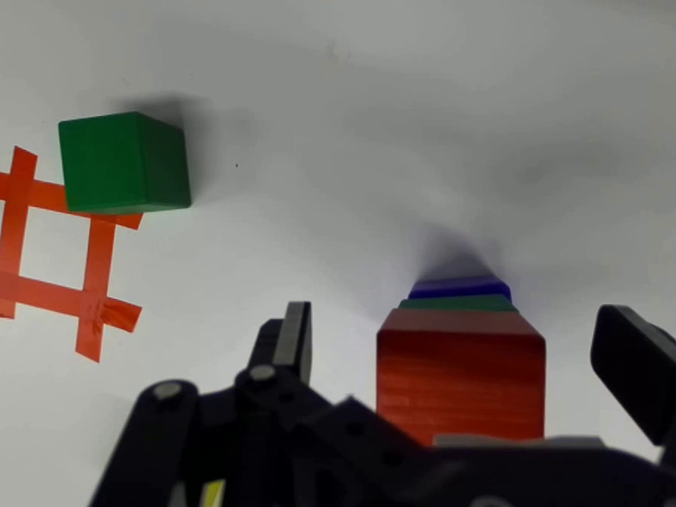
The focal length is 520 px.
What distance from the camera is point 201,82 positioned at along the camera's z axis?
32.2 centimetres

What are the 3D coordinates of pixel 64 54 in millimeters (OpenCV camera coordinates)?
(-176, -128, 339)

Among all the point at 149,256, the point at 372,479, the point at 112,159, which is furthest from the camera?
the point at 149,256

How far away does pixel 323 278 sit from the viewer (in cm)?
31.5

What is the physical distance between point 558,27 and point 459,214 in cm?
11.4

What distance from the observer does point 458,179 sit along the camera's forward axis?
29.7cm

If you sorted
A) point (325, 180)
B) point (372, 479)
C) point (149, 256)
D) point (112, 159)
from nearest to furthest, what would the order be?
point (372, 479) → point (112, 159) → point (325, 180) → point (149, 256)

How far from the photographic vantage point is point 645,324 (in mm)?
139

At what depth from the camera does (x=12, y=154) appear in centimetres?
35.0

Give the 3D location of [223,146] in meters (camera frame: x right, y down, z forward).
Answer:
(-0.071, -0.066, 0.322)

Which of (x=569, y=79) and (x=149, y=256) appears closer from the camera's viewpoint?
(x=569, y=79)

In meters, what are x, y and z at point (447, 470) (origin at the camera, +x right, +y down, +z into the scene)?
(0.017, 0.034, 0.080)

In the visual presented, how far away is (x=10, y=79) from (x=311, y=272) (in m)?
0.238

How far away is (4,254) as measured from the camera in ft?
1.167

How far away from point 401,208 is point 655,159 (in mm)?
139

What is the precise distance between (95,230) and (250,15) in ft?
0.553

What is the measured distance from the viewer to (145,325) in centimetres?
33.8

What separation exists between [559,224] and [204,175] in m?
0.213

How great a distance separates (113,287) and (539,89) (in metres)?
0.288

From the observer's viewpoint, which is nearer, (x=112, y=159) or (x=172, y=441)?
(x=172, y=441)

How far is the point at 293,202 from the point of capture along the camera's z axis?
31.6 centimetres

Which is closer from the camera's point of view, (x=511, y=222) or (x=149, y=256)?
(x=511, y=222)

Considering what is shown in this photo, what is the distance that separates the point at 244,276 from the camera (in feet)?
1.063
